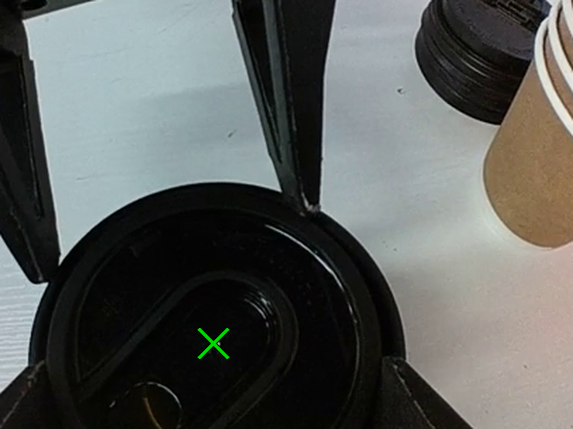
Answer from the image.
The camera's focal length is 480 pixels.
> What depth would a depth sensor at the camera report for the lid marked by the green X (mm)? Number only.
103
